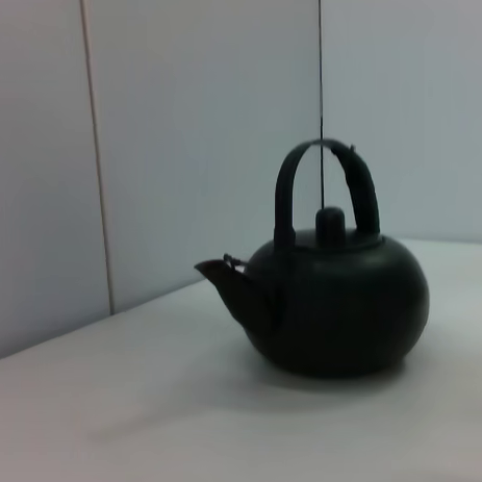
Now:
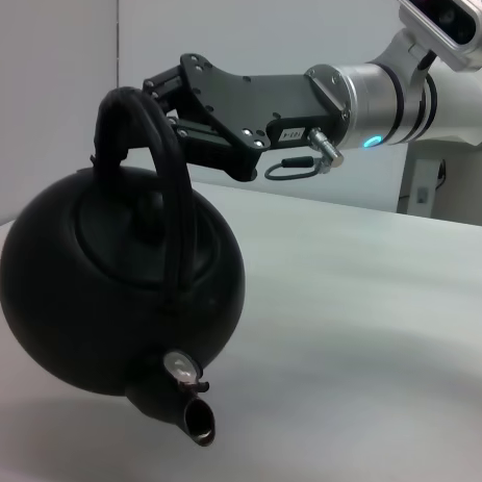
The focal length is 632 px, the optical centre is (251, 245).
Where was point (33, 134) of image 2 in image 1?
[243, 194]
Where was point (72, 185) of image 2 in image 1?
moved
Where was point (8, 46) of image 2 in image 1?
[220, 111]
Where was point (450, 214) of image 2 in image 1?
out of view
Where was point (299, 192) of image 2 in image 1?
out of view
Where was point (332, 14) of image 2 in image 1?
out of view
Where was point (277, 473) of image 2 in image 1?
out of view
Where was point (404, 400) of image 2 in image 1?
out of view
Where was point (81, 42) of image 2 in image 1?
[287, 108]
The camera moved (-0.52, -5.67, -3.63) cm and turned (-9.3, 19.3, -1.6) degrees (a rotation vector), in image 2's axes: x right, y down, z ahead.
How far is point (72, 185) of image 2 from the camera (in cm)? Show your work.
In image 1: it moved, so can't triangulate
Estimated depth ≈ 30.9 cm
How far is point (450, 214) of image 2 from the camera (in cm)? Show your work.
In image 1: out of view, so can't triangulate
Estimated depth ≈ 229.3 cm
